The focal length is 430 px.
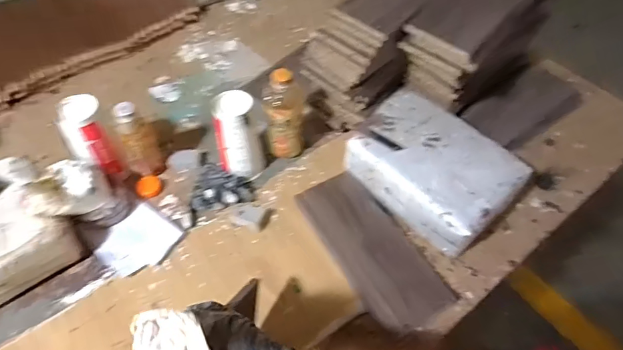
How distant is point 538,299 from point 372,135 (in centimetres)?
136.7

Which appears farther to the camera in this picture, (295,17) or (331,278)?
(295,17)

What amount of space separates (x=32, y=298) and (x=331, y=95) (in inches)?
24.89

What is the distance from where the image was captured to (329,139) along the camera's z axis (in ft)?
3.036

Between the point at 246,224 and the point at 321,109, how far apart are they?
29.6cm

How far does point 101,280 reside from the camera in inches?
28.29

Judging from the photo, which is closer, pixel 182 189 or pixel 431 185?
pixel 431 185

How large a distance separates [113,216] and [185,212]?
12.1 cm

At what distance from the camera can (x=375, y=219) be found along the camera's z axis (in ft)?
2.462

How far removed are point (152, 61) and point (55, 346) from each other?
2.128 ft

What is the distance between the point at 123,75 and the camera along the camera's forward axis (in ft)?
3.249

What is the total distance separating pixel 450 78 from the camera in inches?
30.12

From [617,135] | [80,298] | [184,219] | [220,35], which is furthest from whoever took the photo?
[220,35]

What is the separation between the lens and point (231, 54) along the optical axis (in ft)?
3.502

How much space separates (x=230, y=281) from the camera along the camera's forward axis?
2.370 ft

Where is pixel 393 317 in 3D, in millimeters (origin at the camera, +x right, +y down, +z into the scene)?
(123, 215, 646)

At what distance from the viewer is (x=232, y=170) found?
81.7 cm

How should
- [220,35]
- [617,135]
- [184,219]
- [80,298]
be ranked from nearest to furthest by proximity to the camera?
1. [80,298]
2. [184,219]
3. [617,135]
4. [220,35]

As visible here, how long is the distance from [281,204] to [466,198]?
1.070 ft

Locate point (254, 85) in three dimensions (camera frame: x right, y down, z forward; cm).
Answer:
(-13.7, -21.4, 104.1)

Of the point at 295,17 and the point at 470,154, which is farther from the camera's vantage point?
the point at 295,17

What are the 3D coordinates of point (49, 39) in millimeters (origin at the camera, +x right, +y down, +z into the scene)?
(-654, -338, 1088)

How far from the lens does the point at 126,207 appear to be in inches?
31.39
